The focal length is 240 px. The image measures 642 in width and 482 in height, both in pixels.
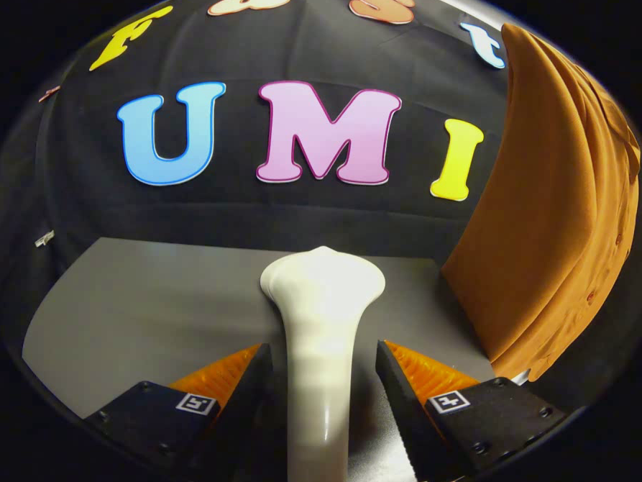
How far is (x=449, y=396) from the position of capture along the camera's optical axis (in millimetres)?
61

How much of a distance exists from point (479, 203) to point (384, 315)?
14.8 cm

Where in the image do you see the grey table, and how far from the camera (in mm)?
(147, 303), 174 mm

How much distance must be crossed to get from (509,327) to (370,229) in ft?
1.96

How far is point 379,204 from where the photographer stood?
67.1cm

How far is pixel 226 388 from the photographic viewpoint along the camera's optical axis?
0.08 m

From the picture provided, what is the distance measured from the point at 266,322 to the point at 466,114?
83.9 cm

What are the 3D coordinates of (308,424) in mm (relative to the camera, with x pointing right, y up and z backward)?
(-7, -112, -88)

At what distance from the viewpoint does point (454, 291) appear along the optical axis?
22.1 centimetres

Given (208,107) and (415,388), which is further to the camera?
(208,107)

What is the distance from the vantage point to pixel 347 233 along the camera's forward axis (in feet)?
2.32

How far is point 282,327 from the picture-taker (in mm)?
175

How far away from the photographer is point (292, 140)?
20.91 inches

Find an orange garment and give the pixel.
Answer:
(550, 217)

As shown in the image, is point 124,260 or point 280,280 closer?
point 280,280

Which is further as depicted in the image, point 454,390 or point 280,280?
point 280,280

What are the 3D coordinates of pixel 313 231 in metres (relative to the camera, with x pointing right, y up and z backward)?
(-0.023, 0.032, -0.683)

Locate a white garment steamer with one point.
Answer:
(323,318)

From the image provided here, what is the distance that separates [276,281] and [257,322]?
0.04 m

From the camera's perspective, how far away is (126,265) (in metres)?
0.21
